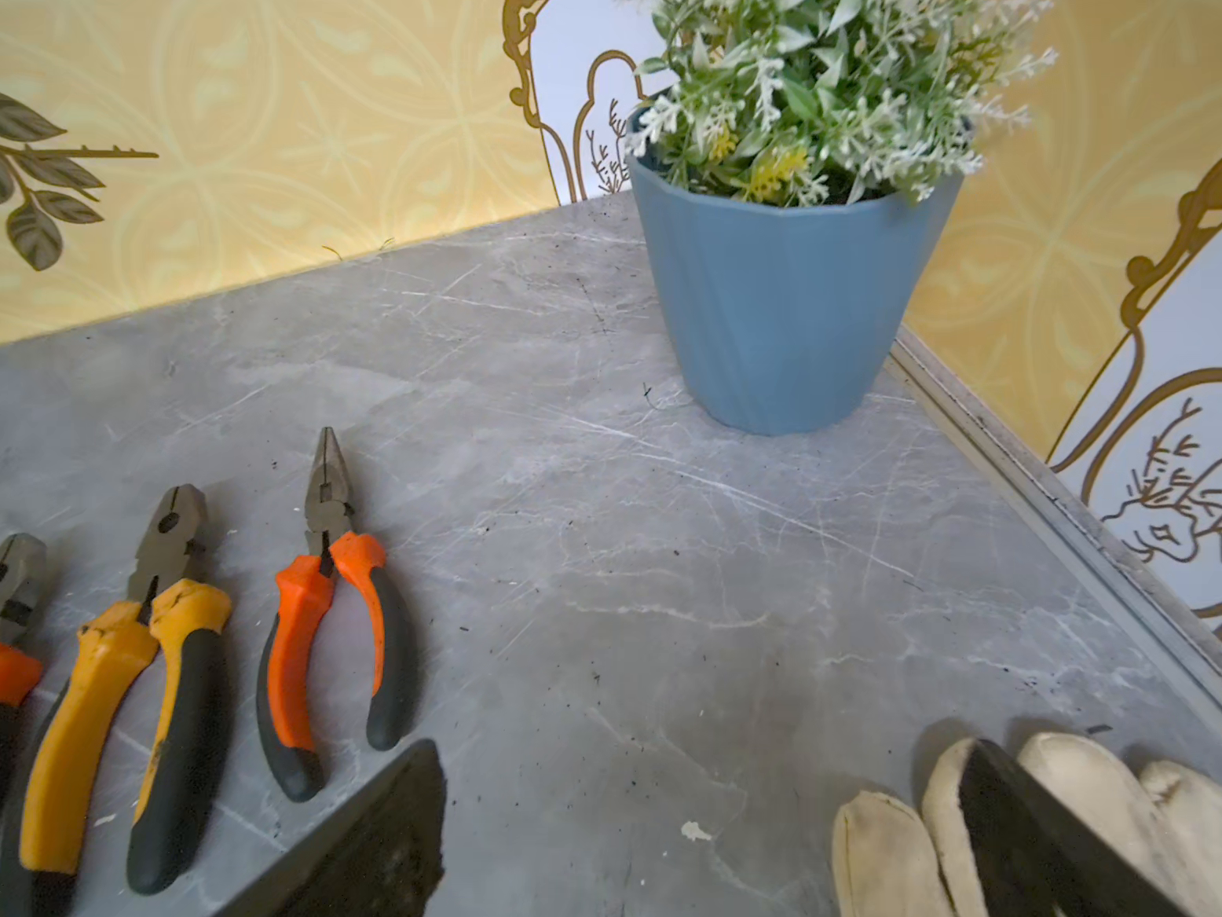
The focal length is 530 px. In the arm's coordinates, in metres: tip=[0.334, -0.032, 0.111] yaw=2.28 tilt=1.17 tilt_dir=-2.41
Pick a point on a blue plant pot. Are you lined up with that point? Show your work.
Blue plant pot: pixel (786, 289)
Where the gripper would land, going straight down: (708, 854)
Gap right in the image: about 0.034 m
Gap up in the image: about 0.158 m
Image right, in the arm's axes = (cos(yaw), sin(yaw)) = (cos(2.28), sin(2.28)) = (-0.651, 0.759)
Image up, in the arm's axes = (-sin(yaw), cos(yaw)) = (-0.759, -0.651)
Move = gap right * image right + gap up * image up = 0.034 * (-0.651, 0.759) + 0.158 * (-0.759, -0.651) = (-0.142, -0.077) m
Goal = tip + move = (0.334, -0.032) + (-0.142, -0.077) = (0.192, -0.109) m
Distance to move = sqrt((-0.142)^2 + (-0.077)^2) = 0.162 m
Lined up (within 0.02 m)? 0.162 >= 0.02, so no
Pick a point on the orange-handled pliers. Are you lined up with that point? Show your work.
Orange-handled pliers: pixel (346, 551)
Where the gripper would land, going straight down: (708, 854)
Gap right in the image: about -0.154 m
Gap up in the image: about 0.097 m
Image right, in the arm's axes = (cos(yaw), sin(yaw)) = (cos(2.28), sin(2.28)) = (-0.651, 0.759)
Image up, in the arm's axes = (-sin(yaw), cos(yaw)) = (-0.759, -0.651)
Move = gap right * image right + gap up * image up = -0.154 * (-0.651, 0.759) + 0.097 * (-0.759, -0.651) = (0.027, -0.180) m
Goal = tip + move = (0.334, -0.032) + (0.027, -0.180) = (0.361, -0.212) m
Distance to move = sqrt(0.027^2 + (-0.180)^2) = 0.182 m
Lined up (within 0.02 m)? 0.182 >= 0.02, so no
